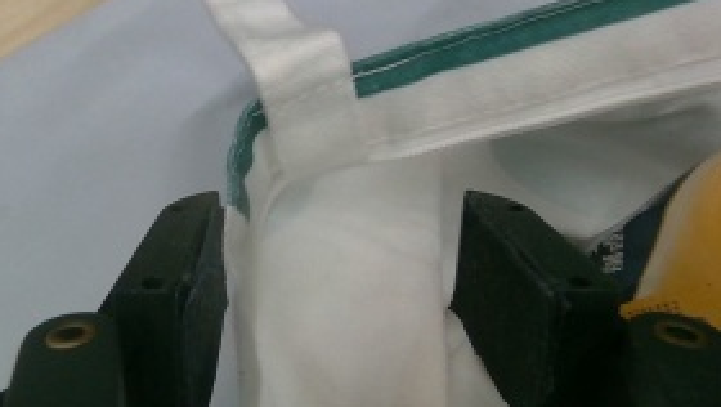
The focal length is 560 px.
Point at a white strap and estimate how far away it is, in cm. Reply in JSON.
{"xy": [294, 52], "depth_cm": 13.5}
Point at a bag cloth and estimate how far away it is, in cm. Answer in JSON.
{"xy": [554, 106], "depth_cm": 15.0}
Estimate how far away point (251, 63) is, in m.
0.136
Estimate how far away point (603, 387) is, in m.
0.073
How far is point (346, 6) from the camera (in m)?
0.297
